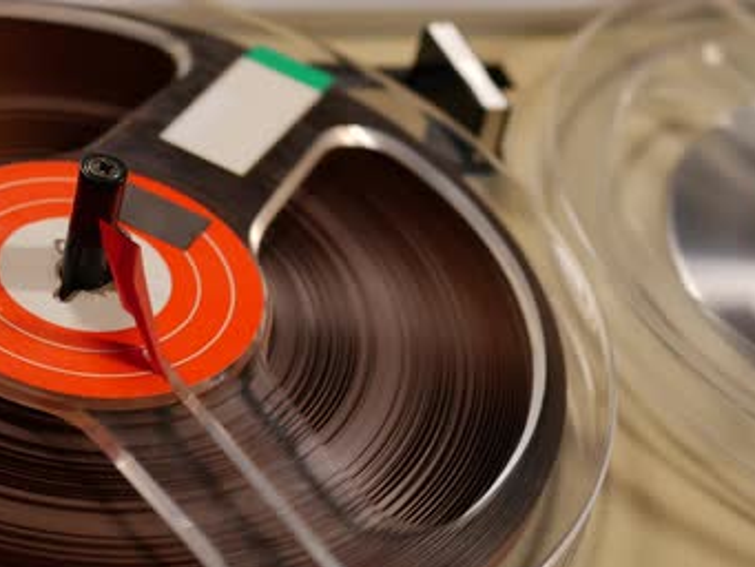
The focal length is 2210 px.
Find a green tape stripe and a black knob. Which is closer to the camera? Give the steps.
Green tape stripe: pixel (291, 67), depth ≈ 37.8 cm
Black knob: pixel (89, 220), depth ≈ 31.5 cm
Compare the depths: 31.5 < 37.8
Closer to the camera: black knob
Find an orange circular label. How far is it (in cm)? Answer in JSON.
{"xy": [89, 331], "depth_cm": 31.8}
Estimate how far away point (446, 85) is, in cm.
39.8
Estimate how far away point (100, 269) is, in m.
0.322
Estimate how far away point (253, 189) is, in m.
0.356
